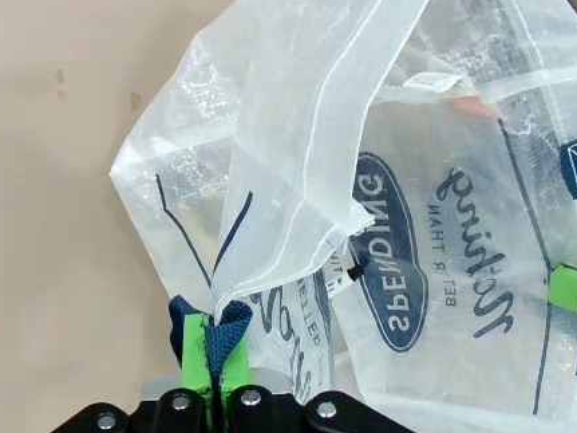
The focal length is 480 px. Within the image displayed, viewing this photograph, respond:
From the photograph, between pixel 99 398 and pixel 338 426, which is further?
pixel 99 398

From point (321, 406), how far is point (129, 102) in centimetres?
29.2

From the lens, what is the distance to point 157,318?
363 millimetres

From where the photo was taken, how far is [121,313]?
0.351 metres

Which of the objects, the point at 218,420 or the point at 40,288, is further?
the point at 40,288

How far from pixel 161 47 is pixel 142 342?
9.02 inches

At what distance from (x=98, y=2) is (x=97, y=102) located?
0.078 m

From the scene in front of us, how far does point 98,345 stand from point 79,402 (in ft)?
0.180

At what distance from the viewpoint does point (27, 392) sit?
32.9cm

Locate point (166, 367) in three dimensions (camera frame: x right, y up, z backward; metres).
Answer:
(-0.098, -0.123, -0.370)

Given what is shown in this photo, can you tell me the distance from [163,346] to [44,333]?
0.315ft

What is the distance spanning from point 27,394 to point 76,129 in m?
0.214

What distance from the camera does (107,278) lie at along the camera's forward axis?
344mm

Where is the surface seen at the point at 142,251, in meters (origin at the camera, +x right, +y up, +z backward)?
(-0.110, -0.026, -0.352)

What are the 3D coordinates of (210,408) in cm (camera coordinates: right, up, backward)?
(-1.9, -4.8, -11.4)

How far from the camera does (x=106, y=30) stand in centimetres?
32.2

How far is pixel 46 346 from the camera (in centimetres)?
33.1

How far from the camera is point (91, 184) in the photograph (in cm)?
33.2

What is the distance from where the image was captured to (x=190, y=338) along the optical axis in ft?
0.440

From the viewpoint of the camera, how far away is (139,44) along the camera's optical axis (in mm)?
333
